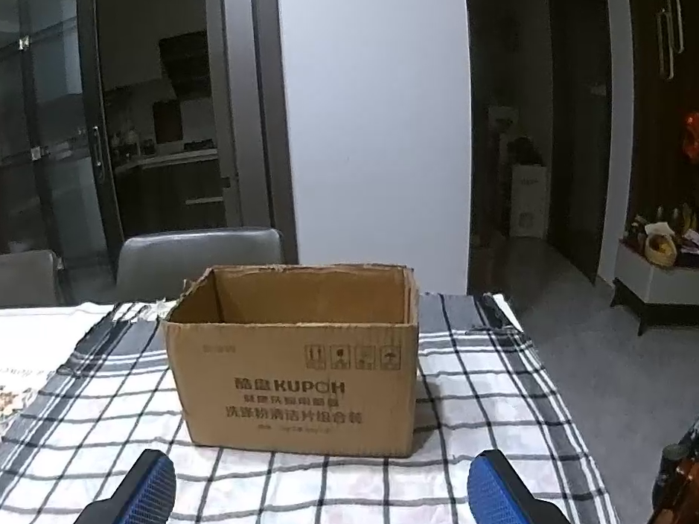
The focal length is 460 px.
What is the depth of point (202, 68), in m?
3.190
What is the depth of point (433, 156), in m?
1.379
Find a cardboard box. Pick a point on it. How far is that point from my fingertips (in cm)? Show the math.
Where the fingertips would meet: pixel (325, 453), depth ≈ 12.9 cm
Cardboard box: pixel (283, 356), depth ≈ 40.0 cm
Ahead = object depth − fingertip depth = 40.0 − 12.9 = 27.1 cm
Right of the fingertips ≈ -3.4 cm
Down from the fingertips ≈ -1.1 cm
Straight-line distance = √(ahead² + right² + down²) = √(27.1² + (-3.4)² + (-1.1)²) = 27.3 cm
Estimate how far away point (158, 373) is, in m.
0.617
